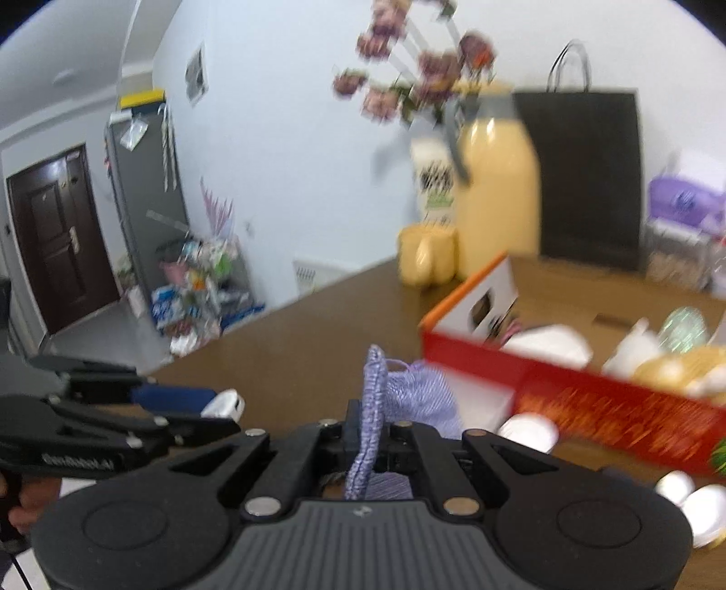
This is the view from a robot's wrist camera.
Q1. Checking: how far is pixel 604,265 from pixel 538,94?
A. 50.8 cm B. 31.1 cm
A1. B.

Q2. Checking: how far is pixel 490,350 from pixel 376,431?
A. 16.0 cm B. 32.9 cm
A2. A.

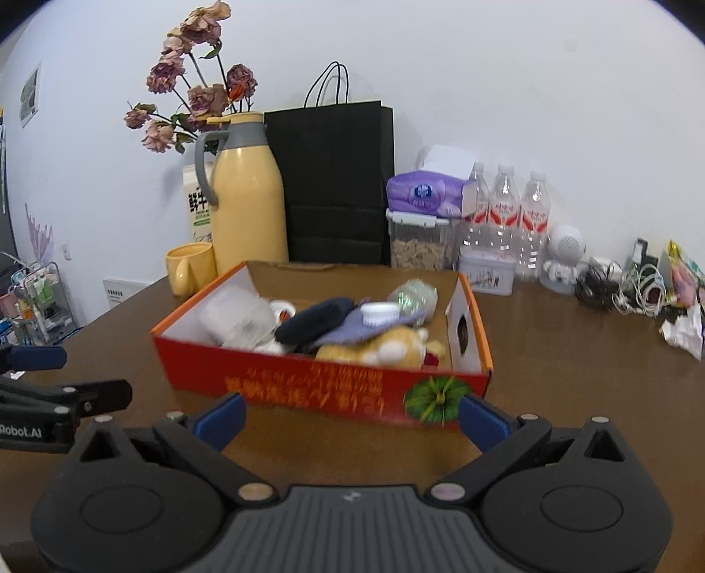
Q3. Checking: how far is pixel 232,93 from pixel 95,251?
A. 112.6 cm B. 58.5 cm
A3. A.

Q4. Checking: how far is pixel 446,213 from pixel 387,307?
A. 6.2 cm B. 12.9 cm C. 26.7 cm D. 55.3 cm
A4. C.

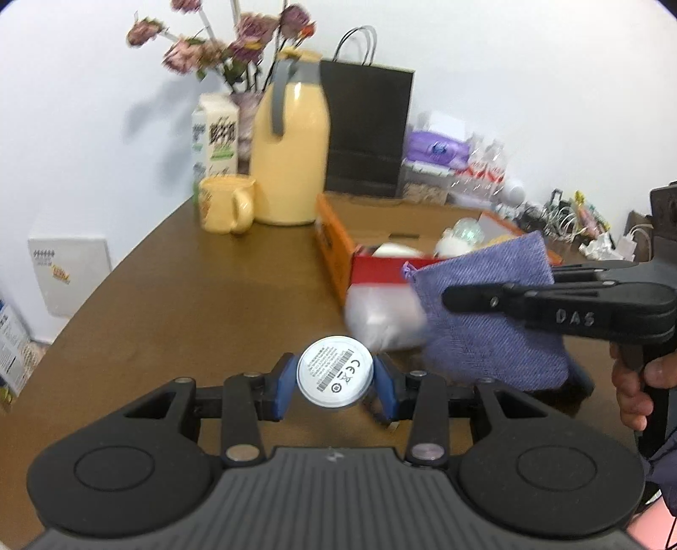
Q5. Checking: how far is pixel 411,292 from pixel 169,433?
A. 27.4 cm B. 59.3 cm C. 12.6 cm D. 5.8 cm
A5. A.

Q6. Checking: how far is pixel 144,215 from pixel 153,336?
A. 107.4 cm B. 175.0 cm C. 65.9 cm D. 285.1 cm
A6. C.

